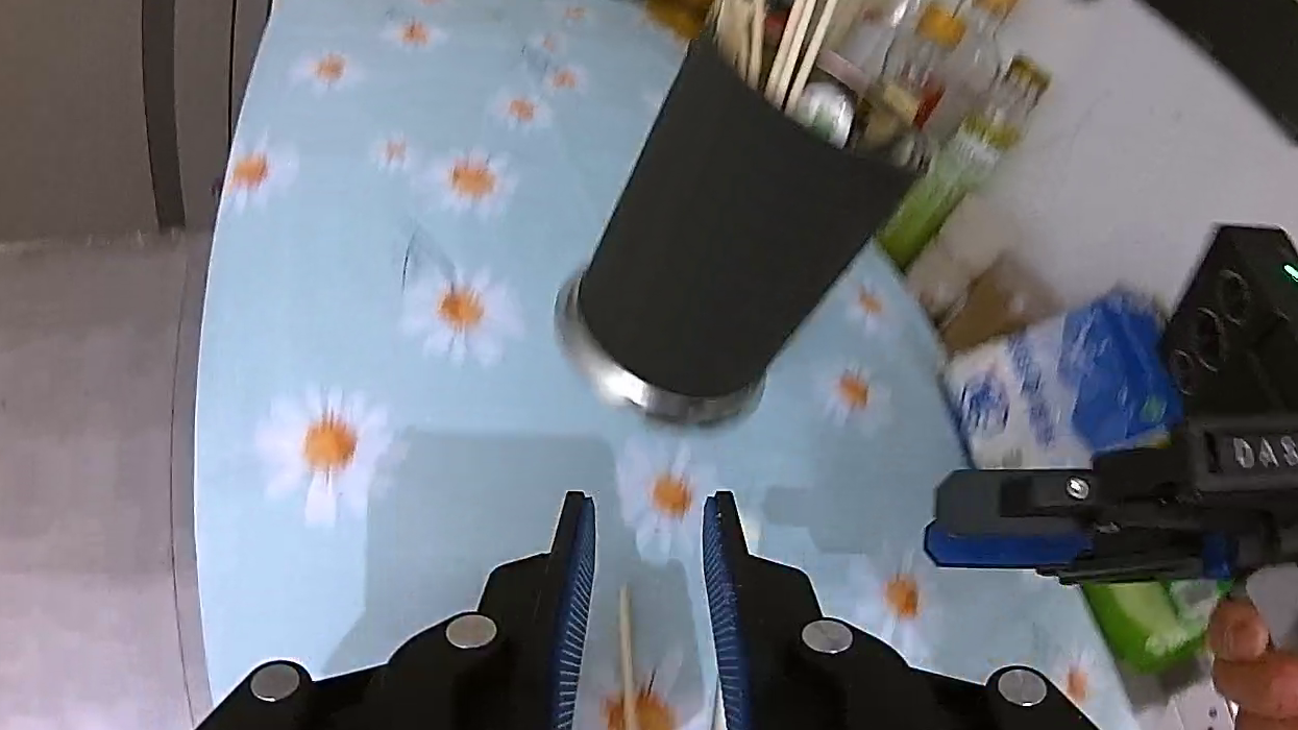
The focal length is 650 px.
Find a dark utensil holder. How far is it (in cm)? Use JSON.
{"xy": [739, 218], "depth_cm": 23.2}
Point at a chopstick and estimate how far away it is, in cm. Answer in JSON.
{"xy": [629, 679], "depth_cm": 21.9}
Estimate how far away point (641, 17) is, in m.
0.67
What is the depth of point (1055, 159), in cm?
41.4
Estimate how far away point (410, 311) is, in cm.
28.9
